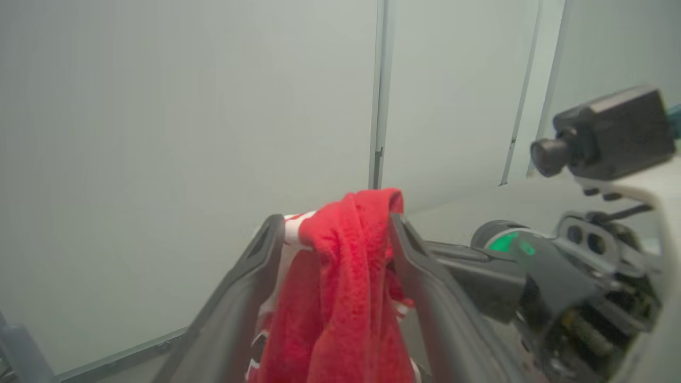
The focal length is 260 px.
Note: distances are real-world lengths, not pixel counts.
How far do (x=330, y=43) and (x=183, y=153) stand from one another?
0.465 meters

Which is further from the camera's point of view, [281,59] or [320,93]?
[320,93]

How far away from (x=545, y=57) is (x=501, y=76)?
0.837ft

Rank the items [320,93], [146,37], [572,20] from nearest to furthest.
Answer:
[146,37] → [320,93] → [572,20]

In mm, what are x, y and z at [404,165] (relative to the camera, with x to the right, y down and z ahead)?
(252, -74, 1018)

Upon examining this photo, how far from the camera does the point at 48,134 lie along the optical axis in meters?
0.429

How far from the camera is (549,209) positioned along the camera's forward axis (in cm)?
68.9

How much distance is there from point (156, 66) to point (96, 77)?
0.330ft

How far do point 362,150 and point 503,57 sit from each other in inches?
33.86

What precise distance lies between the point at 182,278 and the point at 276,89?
0.525 m

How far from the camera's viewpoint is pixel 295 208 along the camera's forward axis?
2.568 feet

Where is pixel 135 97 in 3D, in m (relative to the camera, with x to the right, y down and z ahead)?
(-0.392, -0.168, 0.491)

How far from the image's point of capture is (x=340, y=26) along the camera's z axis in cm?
70.5

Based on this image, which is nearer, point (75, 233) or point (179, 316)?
point (75, 233)

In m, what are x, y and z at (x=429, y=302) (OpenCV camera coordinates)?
(0.023, 0.031, 0.068)

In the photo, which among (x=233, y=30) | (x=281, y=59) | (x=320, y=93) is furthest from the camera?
(x=320, y=93)

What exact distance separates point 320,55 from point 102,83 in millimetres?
477

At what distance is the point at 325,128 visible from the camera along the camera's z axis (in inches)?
30.31

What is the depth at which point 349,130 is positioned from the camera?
2.705ft

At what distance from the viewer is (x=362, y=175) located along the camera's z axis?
90.9cm

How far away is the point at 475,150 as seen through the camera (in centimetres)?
125.6

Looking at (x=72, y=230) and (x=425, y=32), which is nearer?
(x=72, y=230)

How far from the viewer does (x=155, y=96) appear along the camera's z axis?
51.0cm
